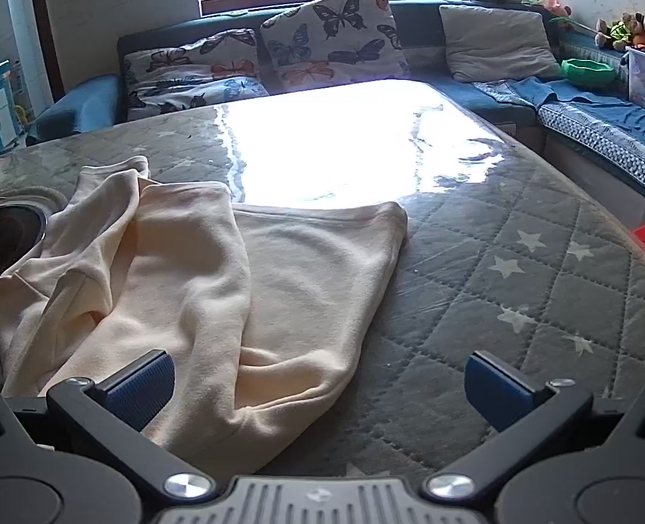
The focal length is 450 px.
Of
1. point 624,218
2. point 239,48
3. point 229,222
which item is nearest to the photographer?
point 229,222

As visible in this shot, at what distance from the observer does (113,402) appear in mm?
93

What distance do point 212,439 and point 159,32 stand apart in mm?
2325

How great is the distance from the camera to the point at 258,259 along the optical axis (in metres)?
0.294

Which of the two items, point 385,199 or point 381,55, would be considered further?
point 381,55

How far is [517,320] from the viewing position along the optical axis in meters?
0.230

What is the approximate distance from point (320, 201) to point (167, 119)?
1.168 ft

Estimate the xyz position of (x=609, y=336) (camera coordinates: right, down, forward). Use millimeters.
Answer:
(159, 43, 210)

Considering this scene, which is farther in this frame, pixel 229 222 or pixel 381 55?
pixel 381 55

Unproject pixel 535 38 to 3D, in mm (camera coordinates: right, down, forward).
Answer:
(1058, -1095, 1837)

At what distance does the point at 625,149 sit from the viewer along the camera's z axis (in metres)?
1.115

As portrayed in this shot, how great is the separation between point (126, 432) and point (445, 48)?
2304mm

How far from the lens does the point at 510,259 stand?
10.83 inches

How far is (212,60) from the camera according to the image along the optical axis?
5.963ft

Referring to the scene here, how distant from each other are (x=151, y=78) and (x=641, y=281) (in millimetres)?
2030

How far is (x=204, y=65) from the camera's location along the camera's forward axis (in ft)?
5.969

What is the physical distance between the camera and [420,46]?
200.8 cm

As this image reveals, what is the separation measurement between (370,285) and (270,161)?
0.221 meters

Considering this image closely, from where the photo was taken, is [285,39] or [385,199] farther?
[285,39]

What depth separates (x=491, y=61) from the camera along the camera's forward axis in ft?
6.137

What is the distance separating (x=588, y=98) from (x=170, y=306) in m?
1.783

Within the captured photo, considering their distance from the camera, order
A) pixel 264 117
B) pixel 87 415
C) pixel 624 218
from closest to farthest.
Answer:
pixel 87 415 < pixel 264 117 < pixel 624 218

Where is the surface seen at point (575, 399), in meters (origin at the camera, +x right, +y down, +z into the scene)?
(0.051, 0.028, 0.077)
